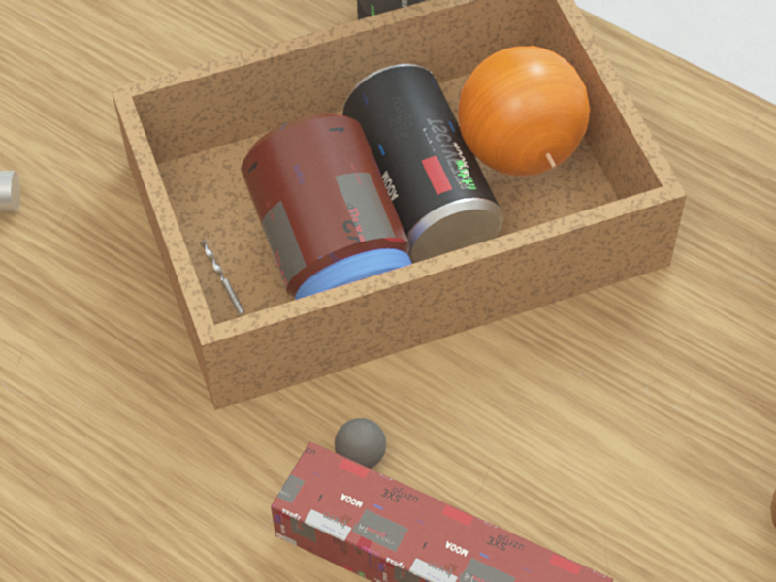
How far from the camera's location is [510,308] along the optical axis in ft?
3.35

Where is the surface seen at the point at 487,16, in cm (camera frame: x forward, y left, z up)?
(109.2, -6.5, 18.0)

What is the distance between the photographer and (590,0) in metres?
2.18

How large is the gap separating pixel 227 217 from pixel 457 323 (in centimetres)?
17.0

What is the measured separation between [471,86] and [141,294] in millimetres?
244

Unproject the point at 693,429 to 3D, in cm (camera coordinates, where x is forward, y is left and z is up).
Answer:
(98.4, -18.1, -8.2)

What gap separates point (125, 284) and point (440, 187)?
0.692 ft

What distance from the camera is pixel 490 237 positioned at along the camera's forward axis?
3.375 ft

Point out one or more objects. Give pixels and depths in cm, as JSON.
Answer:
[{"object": "can", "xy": [424, 161], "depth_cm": 101.0}, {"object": "jar", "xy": [323, 205], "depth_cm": 96.4}]

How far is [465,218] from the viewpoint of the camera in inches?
39.45

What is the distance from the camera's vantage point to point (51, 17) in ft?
3.84

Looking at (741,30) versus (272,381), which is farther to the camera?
(741,30)

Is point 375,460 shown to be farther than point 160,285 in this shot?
No

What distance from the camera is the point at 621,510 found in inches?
37.63

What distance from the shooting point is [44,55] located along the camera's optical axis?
45.33 inches

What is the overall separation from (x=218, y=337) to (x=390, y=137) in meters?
0.18

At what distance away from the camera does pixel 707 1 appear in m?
2.18
